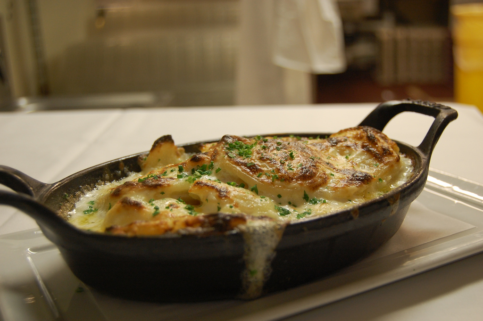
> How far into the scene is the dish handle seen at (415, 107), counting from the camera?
Close to 421 mm.
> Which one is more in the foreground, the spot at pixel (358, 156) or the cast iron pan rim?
That would be the cast iron pan rim.
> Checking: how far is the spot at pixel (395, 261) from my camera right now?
335 mm or so.
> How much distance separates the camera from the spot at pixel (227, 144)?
About 372 mm from the camera.
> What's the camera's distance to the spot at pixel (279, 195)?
Its depth is about 338 mm.
